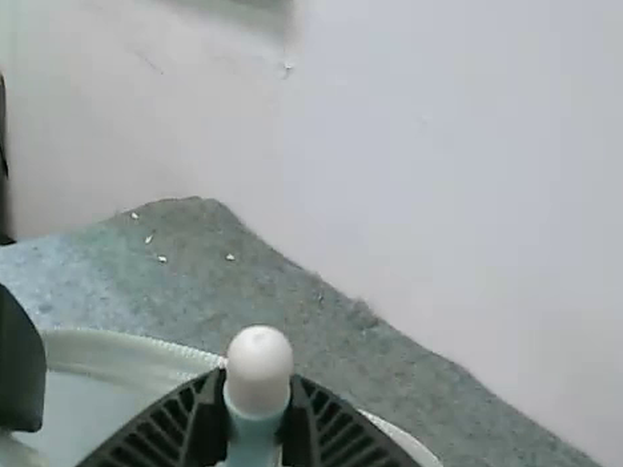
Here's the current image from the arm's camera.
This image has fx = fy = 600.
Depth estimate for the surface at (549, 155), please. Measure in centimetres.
40.6
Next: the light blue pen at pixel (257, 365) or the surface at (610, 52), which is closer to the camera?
light blue pen at pixel (257, 365)
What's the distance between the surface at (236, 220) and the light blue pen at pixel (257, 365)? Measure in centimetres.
54.8
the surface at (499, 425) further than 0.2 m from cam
yes
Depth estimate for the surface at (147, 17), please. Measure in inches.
27.3
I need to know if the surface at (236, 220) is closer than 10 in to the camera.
no
